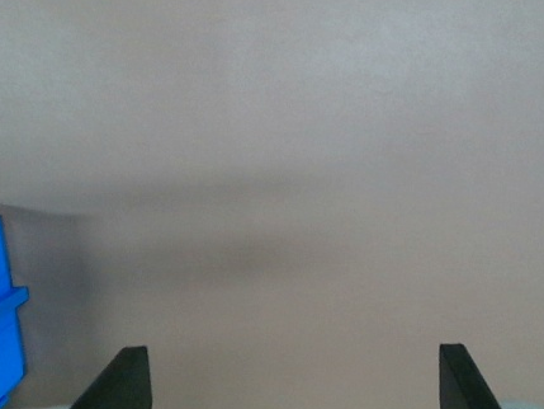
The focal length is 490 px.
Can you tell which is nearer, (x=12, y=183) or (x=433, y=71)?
(x=433, y=71)

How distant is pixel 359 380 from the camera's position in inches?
26.64

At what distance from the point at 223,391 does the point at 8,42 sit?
52.9 centimetres

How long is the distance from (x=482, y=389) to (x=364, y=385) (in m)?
0.600

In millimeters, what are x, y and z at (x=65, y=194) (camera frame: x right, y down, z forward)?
(-263, -13, 662)

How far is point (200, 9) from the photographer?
595 mm

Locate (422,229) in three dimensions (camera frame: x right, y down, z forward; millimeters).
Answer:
(196, 32, 624)

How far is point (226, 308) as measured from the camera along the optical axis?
26.50 inches

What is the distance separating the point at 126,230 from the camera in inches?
26.14

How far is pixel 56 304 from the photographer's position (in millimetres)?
696

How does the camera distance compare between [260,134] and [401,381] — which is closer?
[260,134]

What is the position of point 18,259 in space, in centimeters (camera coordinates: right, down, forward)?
(-33.0, 7.1, 68.8)

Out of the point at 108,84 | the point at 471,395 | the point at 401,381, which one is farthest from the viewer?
the point at 401,381

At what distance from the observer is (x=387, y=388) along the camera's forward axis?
0.675 meters

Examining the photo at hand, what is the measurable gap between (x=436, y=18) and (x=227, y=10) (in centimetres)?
25.6

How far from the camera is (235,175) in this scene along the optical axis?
63.4 cm

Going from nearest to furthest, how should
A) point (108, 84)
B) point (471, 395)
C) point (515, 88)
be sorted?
point (471, 395), point (515, 88), point (108, 84)

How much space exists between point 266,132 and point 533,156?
341 mm

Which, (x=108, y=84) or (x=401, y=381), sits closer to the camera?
(x=108, y=84)

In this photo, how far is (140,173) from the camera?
0.646m

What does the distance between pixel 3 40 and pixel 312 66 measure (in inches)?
15.03

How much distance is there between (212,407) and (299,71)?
46.9cm

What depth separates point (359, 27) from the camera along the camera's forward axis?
58.0 centimetres
